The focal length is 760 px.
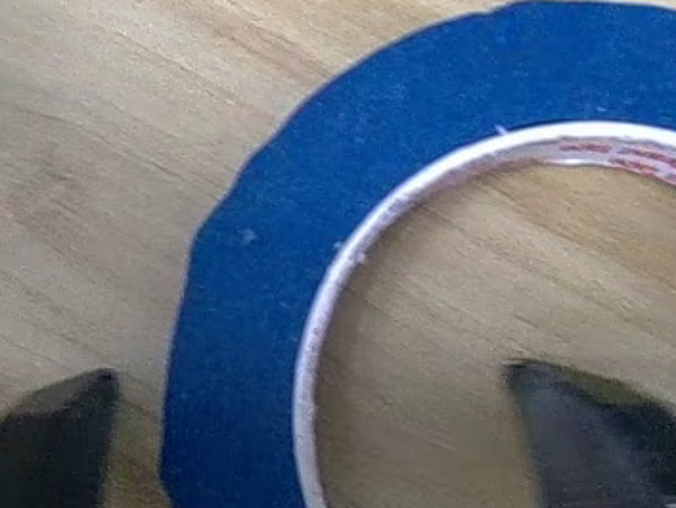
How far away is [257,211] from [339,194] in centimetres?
1.2

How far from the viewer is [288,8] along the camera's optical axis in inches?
4.70

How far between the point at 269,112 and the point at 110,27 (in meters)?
0.029

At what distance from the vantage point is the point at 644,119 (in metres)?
0.114

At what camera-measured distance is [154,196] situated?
11.3 cm

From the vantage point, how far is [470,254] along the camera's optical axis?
0.115 m

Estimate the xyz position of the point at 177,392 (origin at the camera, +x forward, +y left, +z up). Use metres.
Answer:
(0.105, 0.023, -0.020)

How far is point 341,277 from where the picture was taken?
4.21 inches

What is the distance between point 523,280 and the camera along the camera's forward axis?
0.379ft

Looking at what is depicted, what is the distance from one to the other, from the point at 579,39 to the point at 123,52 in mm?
68

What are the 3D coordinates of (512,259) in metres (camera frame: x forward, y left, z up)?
(0.116, -0.025, -0.001)

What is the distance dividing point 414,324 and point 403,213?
0.054ft

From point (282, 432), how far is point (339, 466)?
11mm

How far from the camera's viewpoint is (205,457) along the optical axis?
0.334ft

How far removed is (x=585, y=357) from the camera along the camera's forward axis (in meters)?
0.115

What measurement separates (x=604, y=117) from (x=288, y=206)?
4.6 centimetres

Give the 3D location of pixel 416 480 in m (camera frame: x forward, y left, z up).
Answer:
(0.108, -0.011, -0.033)

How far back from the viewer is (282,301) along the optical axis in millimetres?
106
